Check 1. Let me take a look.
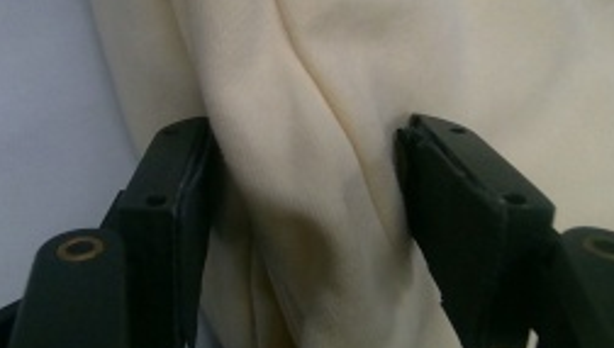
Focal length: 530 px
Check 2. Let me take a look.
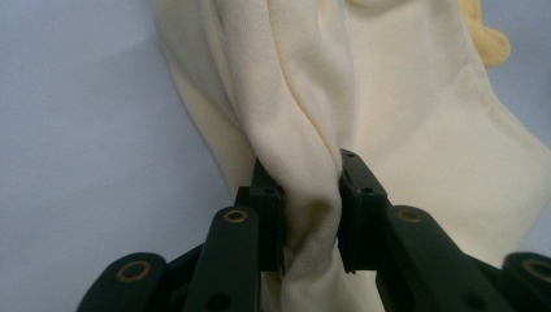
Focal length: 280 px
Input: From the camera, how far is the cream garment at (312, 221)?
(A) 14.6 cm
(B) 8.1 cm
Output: B
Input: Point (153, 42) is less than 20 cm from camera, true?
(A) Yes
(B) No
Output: A
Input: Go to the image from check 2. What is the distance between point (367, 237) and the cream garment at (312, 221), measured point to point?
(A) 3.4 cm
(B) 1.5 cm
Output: B
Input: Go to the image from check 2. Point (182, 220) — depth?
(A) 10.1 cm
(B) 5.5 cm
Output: A
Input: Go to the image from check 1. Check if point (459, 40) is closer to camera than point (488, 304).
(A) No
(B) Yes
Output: A
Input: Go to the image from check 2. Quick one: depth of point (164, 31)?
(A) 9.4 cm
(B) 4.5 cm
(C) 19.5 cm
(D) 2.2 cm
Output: A
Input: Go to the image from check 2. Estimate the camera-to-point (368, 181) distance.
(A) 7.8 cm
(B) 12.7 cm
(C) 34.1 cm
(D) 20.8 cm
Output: A
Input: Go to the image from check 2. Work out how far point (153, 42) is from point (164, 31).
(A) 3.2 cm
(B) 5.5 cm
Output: A
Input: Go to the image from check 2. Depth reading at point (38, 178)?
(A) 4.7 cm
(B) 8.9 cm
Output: B
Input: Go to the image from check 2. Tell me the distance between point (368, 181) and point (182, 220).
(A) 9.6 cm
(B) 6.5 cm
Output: B
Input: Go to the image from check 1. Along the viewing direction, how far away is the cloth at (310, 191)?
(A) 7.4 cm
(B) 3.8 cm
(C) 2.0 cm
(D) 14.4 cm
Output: A
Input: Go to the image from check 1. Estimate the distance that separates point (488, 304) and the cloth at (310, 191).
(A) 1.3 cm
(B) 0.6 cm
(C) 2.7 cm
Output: C
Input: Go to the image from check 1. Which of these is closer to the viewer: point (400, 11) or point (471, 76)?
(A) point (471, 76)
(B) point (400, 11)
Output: B
